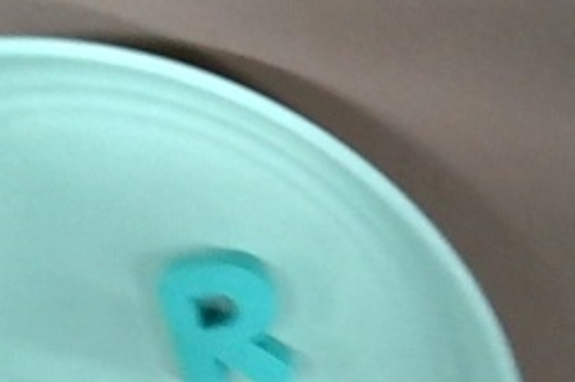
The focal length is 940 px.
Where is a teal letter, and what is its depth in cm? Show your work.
Location: (218, 293)
Edges: (172, 338), (273, 312)
Apparent span = √((273 - 172)² + (338 - 312)²) = 104 px
Real span ≈ 2.4 cm
Distance = focal length × real span / apparent span = 940 × 2.4 / 104 = 21.7 cm
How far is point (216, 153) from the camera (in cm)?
19.7
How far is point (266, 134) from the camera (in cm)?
18.7
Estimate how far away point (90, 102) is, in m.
0.193
